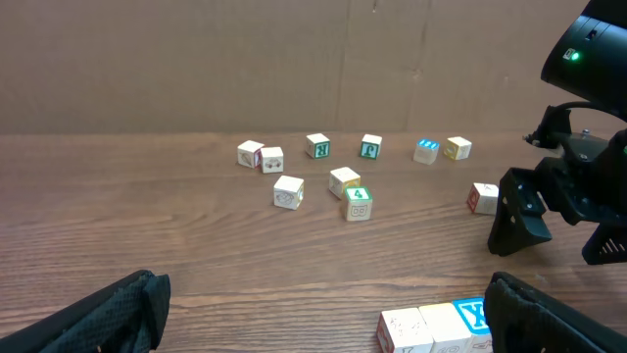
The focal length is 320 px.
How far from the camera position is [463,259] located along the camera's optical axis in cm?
34.6

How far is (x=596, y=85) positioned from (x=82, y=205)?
521 millimetres

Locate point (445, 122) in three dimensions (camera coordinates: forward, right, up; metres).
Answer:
(0.668, 0.275, 0.118)

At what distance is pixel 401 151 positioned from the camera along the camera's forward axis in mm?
575

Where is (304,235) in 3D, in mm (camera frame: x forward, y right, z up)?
(364, -12, -66)

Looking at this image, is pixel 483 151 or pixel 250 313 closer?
pixel 250 313

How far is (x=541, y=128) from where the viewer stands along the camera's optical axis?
1.050 ft

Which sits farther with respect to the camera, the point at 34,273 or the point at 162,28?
the point at 162,28

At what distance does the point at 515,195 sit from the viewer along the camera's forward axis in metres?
0.274

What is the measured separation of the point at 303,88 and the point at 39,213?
43.0 centimetres

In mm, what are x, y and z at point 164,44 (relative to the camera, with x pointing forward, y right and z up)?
(535, -255, 226)

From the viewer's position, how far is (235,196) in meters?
0.423

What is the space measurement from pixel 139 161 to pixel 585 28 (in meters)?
0.538

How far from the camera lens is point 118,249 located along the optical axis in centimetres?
32.8

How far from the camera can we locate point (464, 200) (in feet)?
1.468

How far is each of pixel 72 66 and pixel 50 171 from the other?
0.203m

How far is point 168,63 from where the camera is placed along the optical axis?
1.806 ft

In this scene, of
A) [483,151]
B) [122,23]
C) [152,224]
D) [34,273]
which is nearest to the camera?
[34,273]

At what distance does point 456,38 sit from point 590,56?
0.411 metres

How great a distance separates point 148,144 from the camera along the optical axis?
542 millimetres

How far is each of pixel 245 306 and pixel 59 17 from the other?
553 millimetres

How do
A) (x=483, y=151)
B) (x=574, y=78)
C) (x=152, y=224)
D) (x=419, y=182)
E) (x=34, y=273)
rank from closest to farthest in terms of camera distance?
(x=574, y=78) < (x=34, y=273) < (x=152, y=224) < (x=419, y=182) < (x=483, y=151)
